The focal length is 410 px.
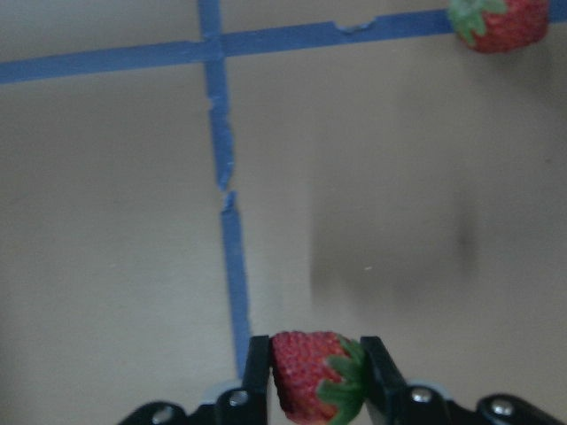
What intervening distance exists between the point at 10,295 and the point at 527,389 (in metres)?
0.256

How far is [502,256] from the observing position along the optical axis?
0.178 m

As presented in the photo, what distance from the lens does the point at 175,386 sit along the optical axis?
0.207 m

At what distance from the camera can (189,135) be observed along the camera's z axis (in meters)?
0.188

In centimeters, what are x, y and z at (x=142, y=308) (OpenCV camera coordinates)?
(-7.0, 4.7, 20.3)

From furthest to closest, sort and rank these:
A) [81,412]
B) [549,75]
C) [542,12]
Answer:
1. [81,412]
2. [549,75]
3. [542,12]

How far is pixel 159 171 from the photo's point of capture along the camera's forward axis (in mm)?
192

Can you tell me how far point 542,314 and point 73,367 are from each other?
8.99 inches

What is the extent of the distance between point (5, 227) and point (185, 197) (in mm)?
97

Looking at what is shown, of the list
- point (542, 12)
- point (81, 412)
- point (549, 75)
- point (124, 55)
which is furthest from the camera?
point (81, 412)

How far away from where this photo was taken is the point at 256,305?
7.69 inches

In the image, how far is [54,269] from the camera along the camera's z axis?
206 millimetres

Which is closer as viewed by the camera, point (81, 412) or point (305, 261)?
point (305, 261)

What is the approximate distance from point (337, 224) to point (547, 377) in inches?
4.59

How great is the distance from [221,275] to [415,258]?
0.294 ft

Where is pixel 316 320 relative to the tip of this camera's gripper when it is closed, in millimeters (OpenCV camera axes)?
(3, -8, 33)

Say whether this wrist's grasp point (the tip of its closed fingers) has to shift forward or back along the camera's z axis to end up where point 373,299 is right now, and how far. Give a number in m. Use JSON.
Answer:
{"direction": "forward", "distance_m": 0.028}

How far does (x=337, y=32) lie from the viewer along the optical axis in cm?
17.3

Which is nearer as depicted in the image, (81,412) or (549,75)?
(549,75)

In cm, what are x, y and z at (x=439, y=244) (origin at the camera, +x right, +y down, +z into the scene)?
(6.8, 1.4, 18.1)

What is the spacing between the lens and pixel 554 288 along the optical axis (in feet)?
0.582

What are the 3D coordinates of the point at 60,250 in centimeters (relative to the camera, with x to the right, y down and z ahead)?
(-11.1, 1.8, 20.4)

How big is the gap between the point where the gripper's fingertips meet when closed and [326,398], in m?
0.030

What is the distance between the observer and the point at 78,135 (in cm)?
19.5

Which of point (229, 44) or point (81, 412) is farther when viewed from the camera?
point (81, 412)

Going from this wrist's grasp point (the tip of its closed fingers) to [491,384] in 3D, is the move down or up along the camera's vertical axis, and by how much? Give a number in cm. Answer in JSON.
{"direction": "down", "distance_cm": 2.0}

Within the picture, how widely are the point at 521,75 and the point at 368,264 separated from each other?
101 mm
